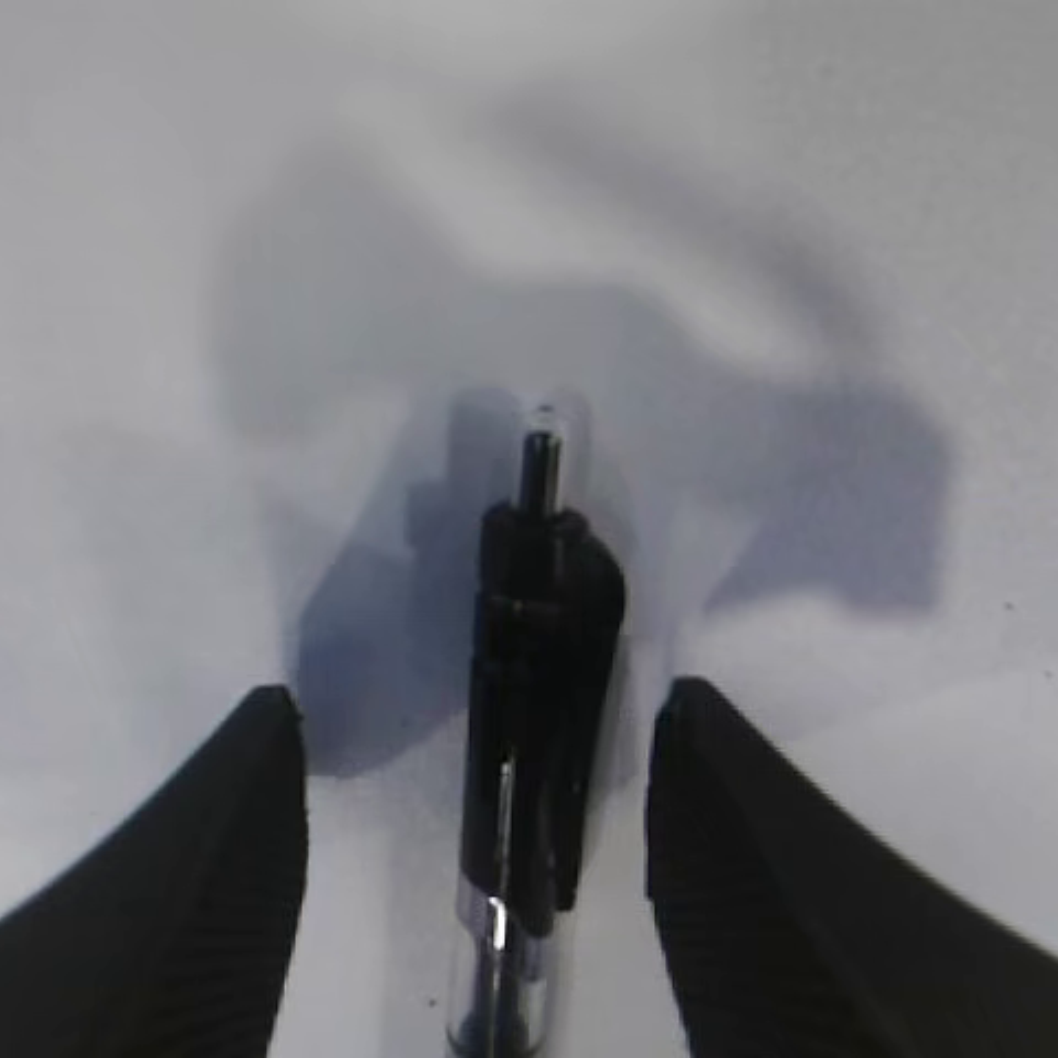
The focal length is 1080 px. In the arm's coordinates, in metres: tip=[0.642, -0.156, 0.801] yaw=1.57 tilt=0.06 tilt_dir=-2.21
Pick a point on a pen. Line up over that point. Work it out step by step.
Pen: pixel (552, 583)
Going straight down, the gripper lands at: (469, 714)
Gap right in the image ≈ 0.009 m
Gap up in the image ≈ 0.017 m
Image right, in the arm's axes = (cos(yaw), sin(yaw)) = (cos(1.57), sin(1.57)) = (0.001, 1.000)
Image up, in the arm's axes = (-sin(yaw), cos(yaw)) = (-1.000, 0.001)
Move = gap right * image right + gap up * image up = 0.009 * (0.001, 1.000) + 0.017 * (-1.000, 0.001) = (-0.017, 0.009) m
New position = tip + move = (0.642, -0.156) + (-0.017, 0.009) = (0.625, -0.147) m
Distance to move = sqrt((-0.017)^2 + 0.009^2) = 0.019 m
Already lined up (within 0.02 m)? 0.019 < 0.02, so yes
